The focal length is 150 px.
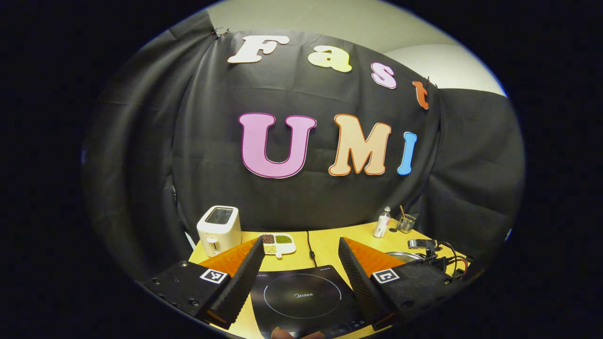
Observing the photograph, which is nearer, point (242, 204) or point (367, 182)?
point (242, 204)

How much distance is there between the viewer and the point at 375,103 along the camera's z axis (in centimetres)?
60.3

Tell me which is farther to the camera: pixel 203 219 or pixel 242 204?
pixel 242 204

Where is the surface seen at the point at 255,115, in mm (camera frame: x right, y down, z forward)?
(-184, -254, 532)

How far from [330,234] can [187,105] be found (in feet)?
3.154

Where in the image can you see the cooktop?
(301,299)

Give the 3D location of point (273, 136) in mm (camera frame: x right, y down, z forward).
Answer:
(-109, -159, 565)

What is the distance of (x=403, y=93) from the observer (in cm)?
62.7

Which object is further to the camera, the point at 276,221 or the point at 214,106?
the point at 276,221

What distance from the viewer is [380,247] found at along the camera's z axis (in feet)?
1.762

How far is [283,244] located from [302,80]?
775 millimetres

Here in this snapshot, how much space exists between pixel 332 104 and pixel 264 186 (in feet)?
1.598

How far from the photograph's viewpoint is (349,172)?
0.658 m

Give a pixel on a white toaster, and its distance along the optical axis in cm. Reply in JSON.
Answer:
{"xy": [219, 229], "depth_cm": 37.7}

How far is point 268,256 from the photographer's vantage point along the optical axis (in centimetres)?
46.8

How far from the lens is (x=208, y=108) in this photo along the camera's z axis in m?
0.493

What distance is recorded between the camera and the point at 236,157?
56.4 centimetres

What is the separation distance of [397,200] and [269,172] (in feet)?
2.524

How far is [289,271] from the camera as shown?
36.0cm
